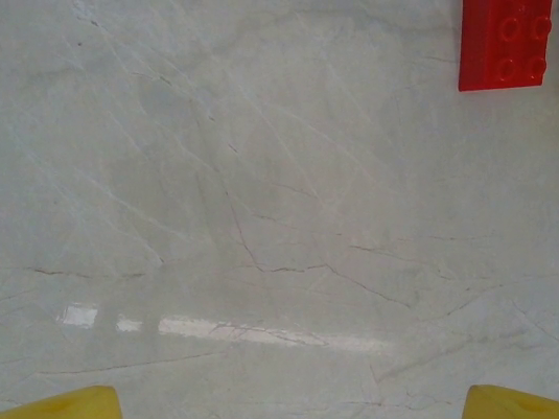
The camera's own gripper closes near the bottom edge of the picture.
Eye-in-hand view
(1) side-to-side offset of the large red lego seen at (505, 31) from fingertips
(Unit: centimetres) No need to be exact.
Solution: right by 9
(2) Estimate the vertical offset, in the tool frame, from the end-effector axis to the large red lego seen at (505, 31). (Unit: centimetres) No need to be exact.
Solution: up by 8
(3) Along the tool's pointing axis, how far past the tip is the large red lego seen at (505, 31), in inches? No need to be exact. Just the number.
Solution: 5
